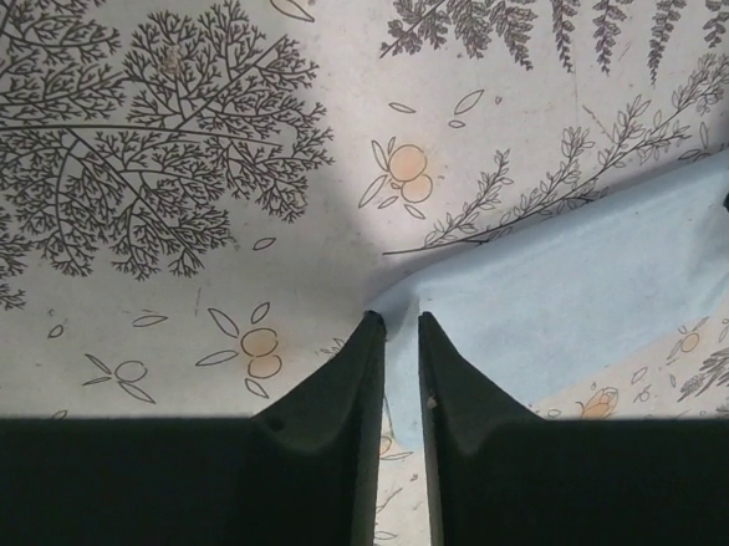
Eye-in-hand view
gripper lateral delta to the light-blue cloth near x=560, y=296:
right by 5.1 cm
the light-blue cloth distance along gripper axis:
1.9 cm
